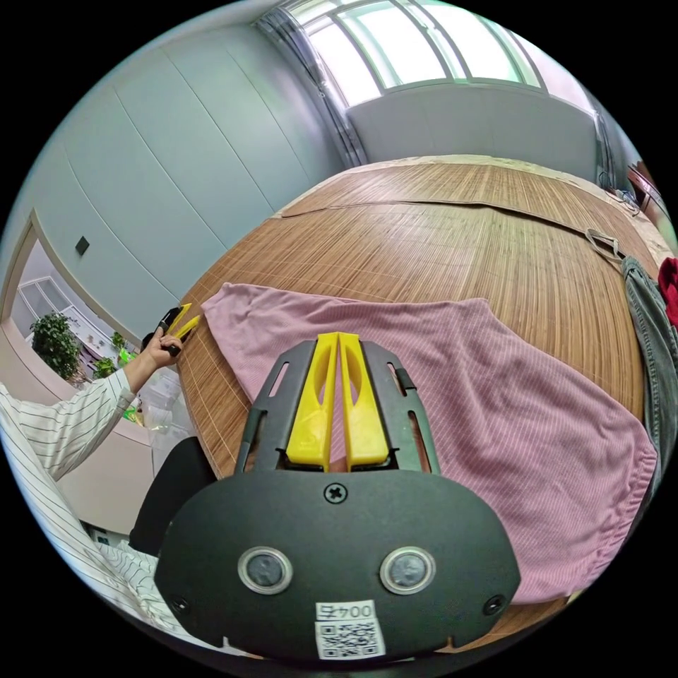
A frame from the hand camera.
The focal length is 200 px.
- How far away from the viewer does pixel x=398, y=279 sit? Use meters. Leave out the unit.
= 0.334
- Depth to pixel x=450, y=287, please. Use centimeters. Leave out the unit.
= 28.4
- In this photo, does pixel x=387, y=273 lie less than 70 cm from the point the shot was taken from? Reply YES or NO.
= YES
